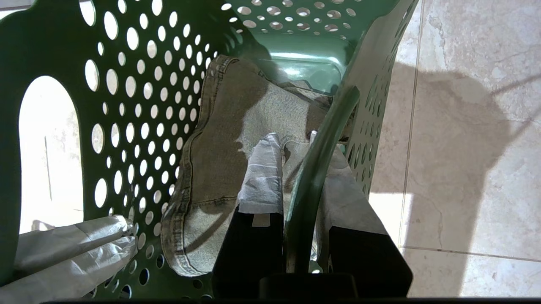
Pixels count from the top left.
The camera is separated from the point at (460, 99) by 0.40 m.
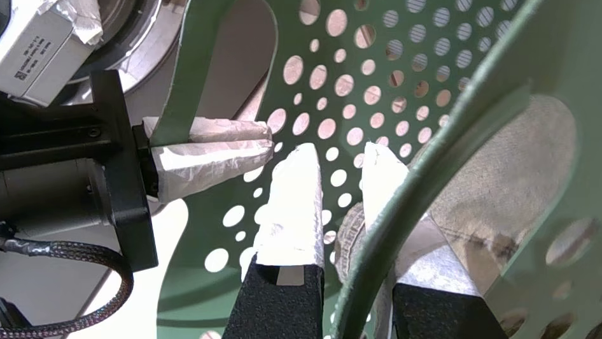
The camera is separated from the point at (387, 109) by 0.27 m.
